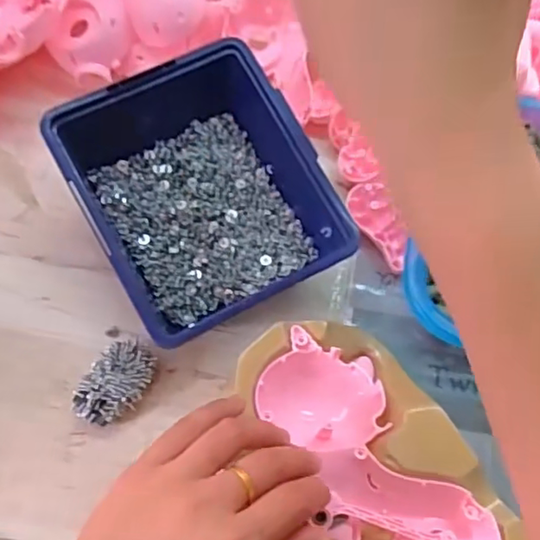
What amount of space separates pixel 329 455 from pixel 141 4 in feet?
1.104

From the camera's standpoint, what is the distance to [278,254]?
39.8 centimetres

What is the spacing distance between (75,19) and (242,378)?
11.61 inches

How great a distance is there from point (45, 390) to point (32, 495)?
2.58 inches

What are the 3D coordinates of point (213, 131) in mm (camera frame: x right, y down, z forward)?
(-40, -95, 421)

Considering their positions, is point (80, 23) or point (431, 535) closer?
point (431, 535)

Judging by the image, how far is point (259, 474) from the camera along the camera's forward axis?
0.260 m

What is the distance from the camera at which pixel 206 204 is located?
1.343 feet

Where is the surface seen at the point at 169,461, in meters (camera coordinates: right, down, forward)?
(-0.046, 0.088, 0.258)

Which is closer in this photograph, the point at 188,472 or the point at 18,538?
the point at 188,472

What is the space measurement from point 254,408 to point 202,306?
0.090 m

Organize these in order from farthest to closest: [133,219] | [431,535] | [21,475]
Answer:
[133,219] > [21,475] > [431,535]

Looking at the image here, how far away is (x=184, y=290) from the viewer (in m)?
0.386

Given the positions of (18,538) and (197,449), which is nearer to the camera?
(197,449)

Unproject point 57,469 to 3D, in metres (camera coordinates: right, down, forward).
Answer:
(-0.131, 0.123, 0.345)

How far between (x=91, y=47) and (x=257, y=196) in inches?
6.44

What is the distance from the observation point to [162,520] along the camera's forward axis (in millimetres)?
239

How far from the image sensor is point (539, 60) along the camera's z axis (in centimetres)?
43.1

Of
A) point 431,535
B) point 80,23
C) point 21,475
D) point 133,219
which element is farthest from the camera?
point 80,23

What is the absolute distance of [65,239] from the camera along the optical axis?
413 millimetres

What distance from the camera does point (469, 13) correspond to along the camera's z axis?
17.2 cm

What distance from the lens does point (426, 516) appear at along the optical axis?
0.317 metres

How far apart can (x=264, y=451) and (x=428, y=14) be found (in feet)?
0.618
